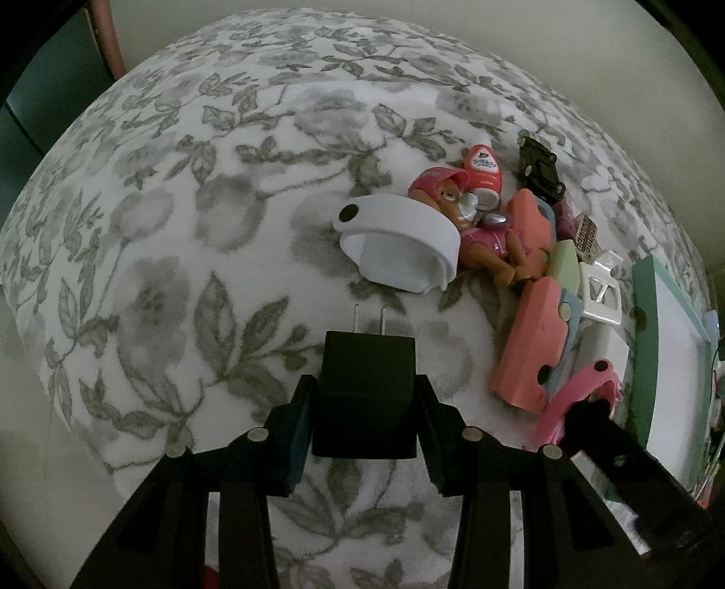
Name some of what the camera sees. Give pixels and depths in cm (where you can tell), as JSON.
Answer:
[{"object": "black plug adapter", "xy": [366, 390], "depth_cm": 10.2}, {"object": "white band", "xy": [399, 247]}, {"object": "pink toy pup", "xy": [476, 232], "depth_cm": 13.1}, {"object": "floral cloth", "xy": [181, 227], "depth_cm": 14.2}, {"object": "red bottle", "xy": [484, 175], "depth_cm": 15.3}]

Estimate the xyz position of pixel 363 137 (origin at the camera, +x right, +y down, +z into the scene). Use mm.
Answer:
(1, -125, 173)

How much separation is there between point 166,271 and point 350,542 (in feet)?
0.59

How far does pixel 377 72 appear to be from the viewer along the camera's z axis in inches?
8.18

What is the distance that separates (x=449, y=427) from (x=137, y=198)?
23.9cm

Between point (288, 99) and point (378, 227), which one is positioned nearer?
point (378, 227)

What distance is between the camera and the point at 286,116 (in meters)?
0.17

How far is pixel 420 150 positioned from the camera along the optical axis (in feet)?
0.58

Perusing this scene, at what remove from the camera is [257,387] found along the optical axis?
125 millimetres

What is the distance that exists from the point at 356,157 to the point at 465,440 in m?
0.17

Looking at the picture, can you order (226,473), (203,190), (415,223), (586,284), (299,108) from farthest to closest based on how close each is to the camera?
(299,108), (203,190), (586,284), (415,223), (226,473)

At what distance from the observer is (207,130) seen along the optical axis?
166 mm

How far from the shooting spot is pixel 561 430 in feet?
0.33

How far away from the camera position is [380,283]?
5.71 inches

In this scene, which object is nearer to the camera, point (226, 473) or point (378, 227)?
point (226, 473)

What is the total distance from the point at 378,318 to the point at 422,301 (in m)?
0.03

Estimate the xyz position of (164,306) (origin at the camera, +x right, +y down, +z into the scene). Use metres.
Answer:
(-0.111, -0.002, 0.129)

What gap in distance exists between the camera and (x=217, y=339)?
0.421 feet
